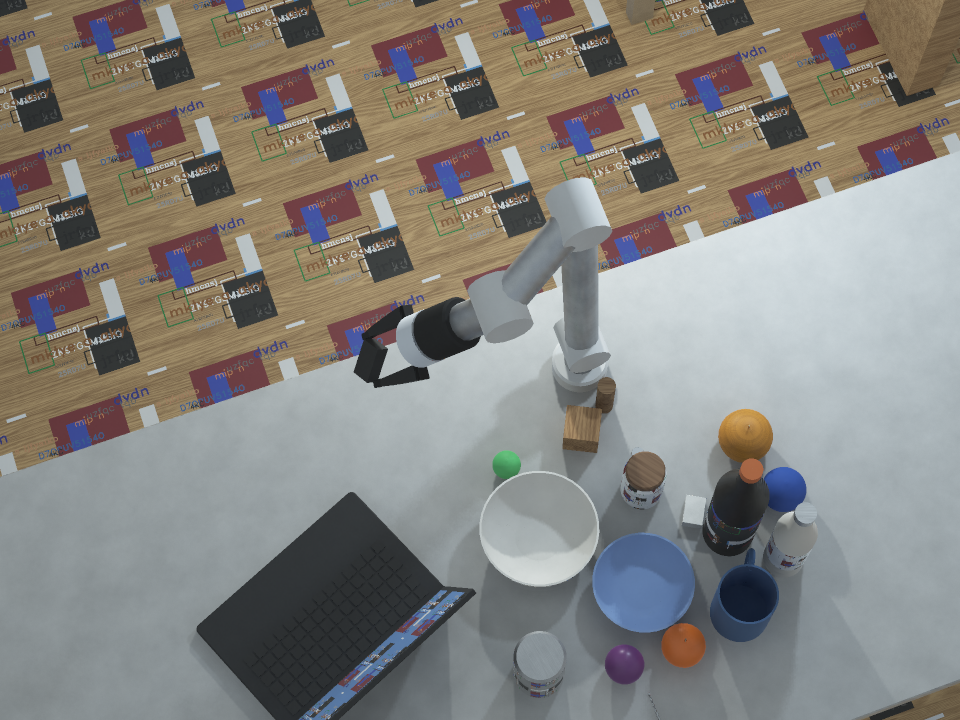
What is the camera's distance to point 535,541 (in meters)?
2.823

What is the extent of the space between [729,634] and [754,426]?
307 millimetres

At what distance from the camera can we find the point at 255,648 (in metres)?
2.762

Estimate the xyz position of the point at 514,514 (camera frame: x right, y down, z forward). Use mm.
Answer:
(51, 229, 2836)

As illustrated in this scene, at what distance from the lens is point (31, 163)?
385.8 centimetres

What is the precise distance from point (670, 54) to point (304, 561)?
5.217 feet

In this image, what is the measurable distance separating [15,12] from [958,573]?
229.8 cm

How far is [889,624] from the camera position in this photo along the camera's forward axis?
277.4 centimetres

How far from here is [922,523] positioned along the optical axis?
282.8 centimetres

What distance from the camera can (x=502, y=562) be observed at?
2.795 meters

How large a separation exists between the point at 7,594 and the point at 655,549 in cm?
95.5

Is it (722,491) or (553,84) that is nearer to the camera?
(722,491)

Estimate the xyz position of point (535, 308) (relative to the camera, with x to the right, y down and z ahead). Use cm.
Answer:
(8.6, -8.0, 296.2)

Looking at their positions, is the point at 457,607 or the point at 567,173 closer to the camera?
the point at 457,607

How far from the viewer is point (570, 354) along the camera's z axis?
2.800 meters

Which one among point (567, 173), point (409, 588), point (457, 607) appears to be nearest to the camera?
point (457, 607)

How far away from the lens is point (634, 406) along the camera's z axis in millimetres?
2901
